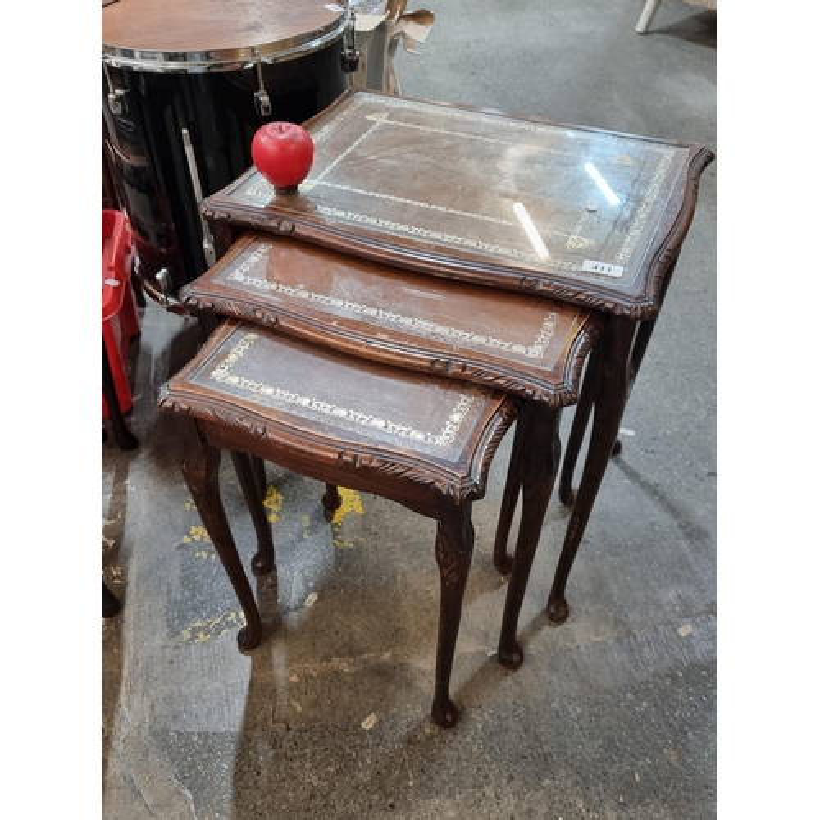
> The cabriole table leg seen at x=217, y=523: more than 3ft from the lens or not?
yes
> checking depth order, the red apple seen at x=282, y=154 or the chrome drum hoop seen at x=223, y=54 nearer the camera?
The closer one is the red apple.
> What's the range from the camera to point x=279, y=317, in feet? Round it.
Around 4ft.
> Quick check: how far is the cabriole table leg seen at x=217, y=523 from the chrome drum hoop seen at x=223, y=54, in feet? Round it.
About 2ft apart.
